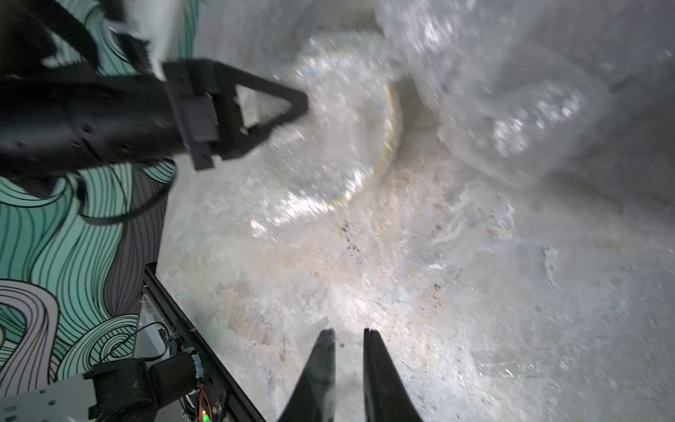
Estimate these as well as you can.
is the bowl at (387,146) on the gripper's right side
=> Yes
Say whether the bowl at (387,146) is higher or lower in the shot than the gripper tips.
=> Higher
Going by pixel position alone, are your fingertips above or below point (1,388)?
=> Above
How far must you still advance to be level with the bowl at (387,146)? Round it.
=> 0.11m
